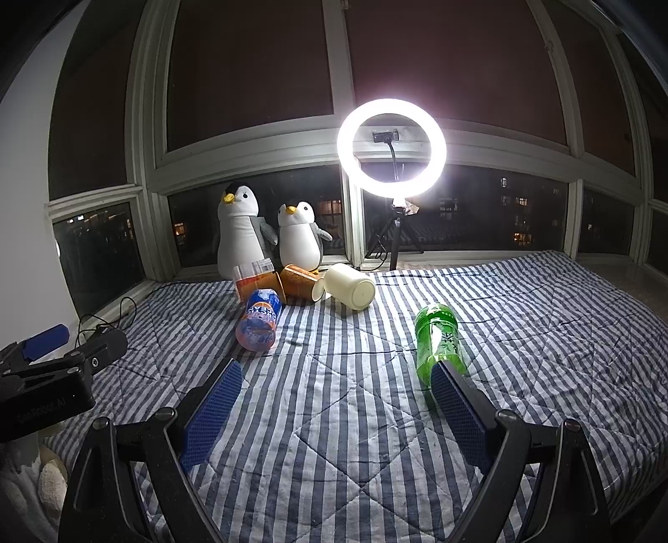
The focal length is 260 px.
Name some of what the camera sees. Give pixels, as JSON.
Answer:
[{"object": "ring light", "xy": [391, 149]}]

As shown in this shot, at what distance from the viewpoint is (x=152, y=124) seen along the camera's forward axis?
1.953 feet

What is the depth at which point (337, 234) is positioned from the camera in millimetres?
805

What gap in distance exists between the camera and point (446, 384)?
0.10 m

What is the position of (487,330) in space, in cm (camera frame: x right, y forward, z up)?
(26.7, 38.9, -7.2)

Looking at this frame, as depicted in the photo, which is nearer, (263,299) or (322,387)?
(322,387)

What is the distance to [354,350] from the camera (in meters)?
0.39

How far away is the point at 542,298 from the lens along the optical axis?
17.66 inches

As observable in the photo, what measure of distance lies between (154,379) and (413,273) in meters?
0.62

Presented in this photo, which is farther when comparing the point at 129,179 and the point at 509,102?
the point at 129,179

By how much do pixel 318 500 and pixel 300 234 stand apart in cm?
61.9

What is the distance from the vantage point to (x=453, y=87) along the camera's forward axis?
1.805 feet

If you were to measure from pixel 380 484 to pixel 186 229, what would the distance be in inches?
37.67

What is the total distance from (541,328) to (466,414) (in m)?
0.44

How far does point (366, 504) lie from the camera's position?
170 millimetres

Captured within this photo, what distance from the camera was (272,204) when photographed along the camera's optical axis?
76.9 centimetres

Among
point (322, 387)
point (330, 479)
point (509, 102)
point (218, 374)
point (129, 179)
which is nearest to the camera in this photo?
point (218, 374)

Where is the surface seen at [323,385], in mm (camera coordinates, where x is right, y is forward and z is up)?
(-15, 324, -127)
